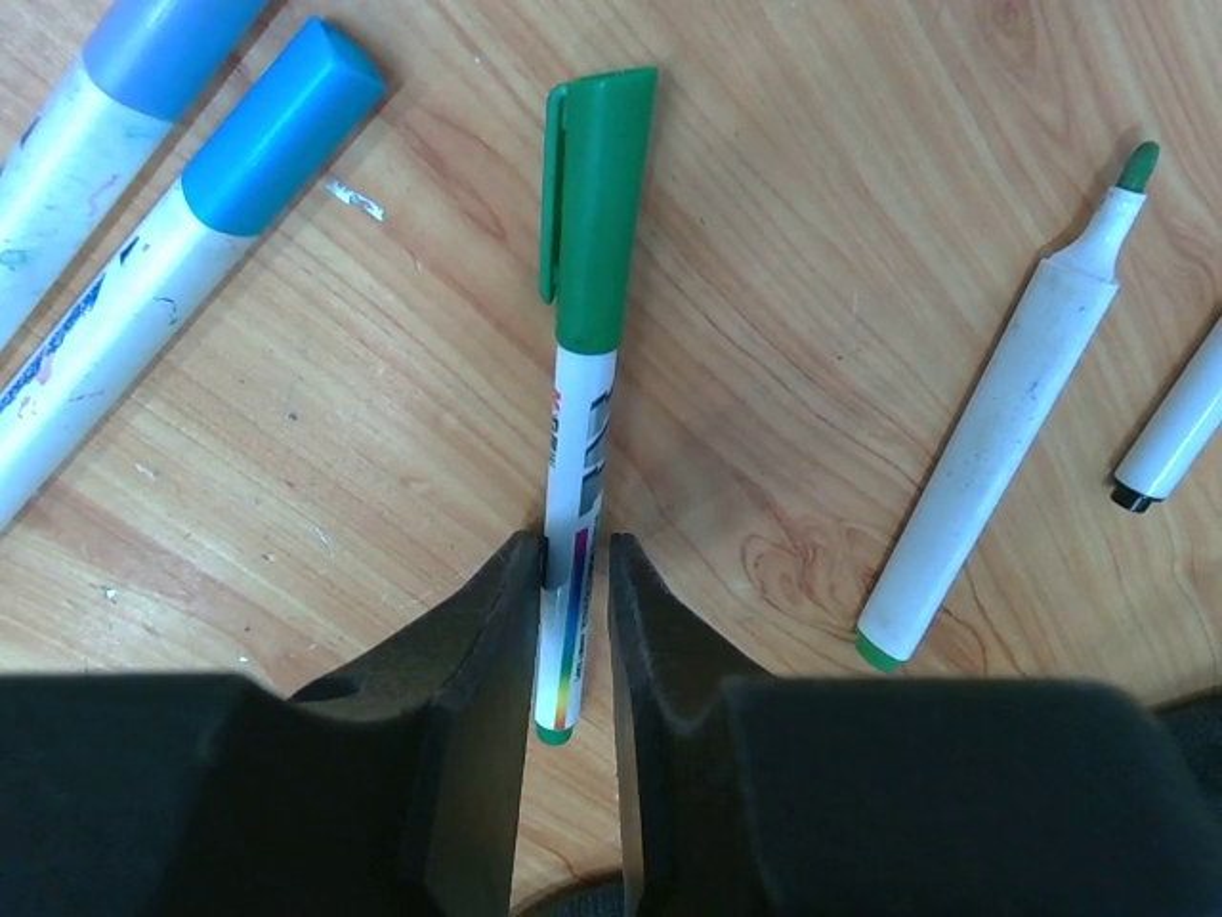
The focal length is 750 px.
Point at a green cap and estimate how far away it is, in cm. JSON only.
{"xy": [600, 115], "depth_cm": 10.0}
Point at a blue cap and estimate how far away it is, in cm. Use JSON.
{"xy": [325, 85], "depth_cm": 9.6}
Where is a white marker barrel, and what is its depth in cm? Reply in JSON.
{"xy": [1186, 419], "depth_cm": 14.0}
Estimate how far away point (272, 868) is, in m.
0.036
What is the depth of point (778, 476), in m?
0.148
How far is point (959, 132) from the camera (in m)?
0.115
